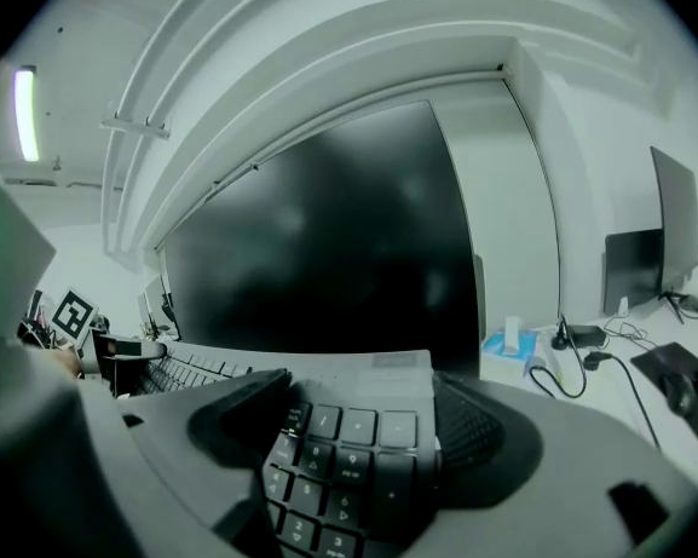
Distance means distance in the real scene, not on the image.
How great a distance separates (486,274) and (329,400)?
794 millimetres

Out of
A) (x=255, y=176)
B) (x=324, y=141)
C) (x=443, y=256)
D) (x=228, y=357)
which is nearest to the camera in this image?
(x=228, y=357)

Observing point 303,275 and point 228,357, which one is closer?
point 228,357

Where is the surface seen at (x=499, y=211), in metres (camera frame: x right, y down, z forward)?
(0.585, -0.269, 0.570)

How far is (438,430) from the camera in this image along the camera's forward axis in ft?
0.216

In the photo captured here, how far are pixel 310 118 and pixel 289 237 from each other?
0.962 m

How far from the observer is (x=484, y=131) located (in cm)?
51.8

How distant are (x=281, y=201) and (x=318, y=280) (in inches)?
3.99

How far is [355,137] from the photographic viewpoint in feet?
0.520

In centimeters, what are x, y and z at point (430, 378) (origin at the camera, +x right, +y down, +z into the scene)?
(3.8, 4.7, 7.6)

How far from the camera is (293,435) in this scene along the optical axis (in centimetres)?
7.0

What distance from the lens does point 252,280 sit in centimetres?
22.3

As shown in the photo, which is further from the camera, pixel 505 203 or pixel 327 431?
pixel 505 203

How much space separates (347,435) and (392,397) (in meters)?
0.026

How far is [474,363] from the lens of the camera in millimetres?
146

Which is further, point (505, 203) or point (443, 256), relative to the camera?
point (505, 203)

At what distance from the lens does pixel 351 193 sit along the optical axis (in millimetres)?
167

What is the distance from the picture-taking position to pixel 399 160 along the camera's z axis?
149mm

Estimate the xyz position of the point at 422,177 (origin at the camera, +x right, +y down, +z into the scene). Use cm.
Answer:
(6.5, -9.1, 14.4)

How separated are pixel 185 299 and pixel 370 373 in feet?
1.302

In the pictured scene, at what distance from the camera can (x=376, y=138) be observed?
5.99 inches

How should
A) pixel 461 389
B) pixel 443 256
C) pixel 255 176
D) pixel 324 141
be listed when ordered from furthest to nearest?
pixel 255 176 > pixel 324 141 > pixel 443 256 > pixel 461 389

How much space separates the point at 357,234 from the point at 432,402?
0.475 ft
